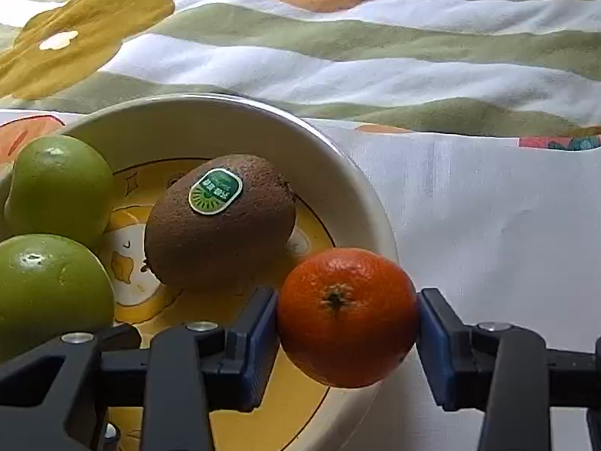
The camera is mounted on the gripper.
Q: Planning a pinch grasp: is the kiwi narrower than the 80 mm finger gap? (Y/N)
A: Y
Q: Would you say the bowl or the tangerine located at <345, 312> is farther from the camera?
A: the bowl
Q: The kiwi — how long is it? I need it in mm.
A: 65 mm
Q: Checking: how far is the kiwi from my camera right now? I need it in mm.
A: 209 mm
